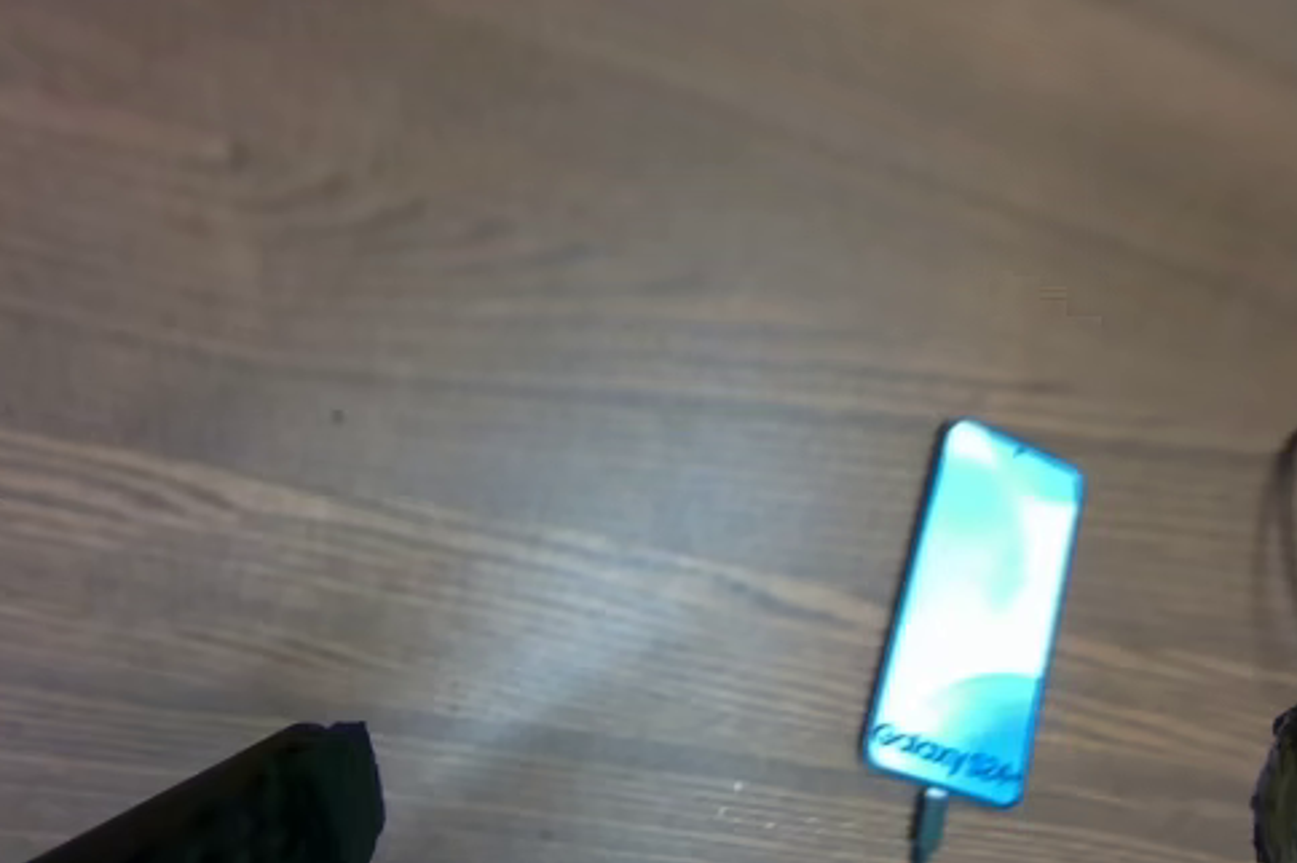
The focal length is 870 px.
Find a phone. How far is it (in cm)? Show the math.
Pixel: (952, 719)
Opposite edges: (937, 785), (1025, 445)
Apparent span = sqrt((1025 - 937)^2 + (785 - 445)^2) = 351 px
Physical span: about 15.6 cm
Depth = focal length * physical span / apparent span = 870 * 15.6 / 351 = 38.7 cm
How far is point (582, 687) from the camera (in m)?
0.33
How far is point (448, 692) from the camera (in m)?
0.31
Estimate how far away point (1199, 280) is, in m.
0.48
